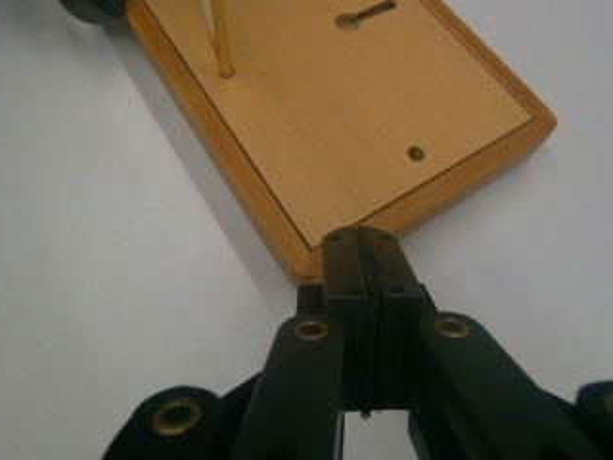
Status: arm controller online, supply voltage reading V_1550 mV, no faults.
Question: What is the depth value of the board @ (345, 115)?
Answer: The depth is 164 mm.

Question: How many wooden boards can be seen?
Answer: There is one wooden board.

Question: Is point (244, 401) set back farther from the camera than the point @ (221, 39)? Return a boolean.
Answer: false

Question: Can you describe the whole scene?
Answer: A light wooden board with a darker wooden border lies at an angle on a plain, pale surface. A thin yellowish rod stands in it, and there is a round hole and a keyhole-shaped slot in its top. A black gripper with its jaws together reaches in from the bottom, and part of a dark object shows at the top left.

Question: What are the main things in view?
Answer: A wooden board, a thin rod, a black gripper and a pale surface

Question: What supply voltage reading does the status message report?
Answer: V_1550 mV

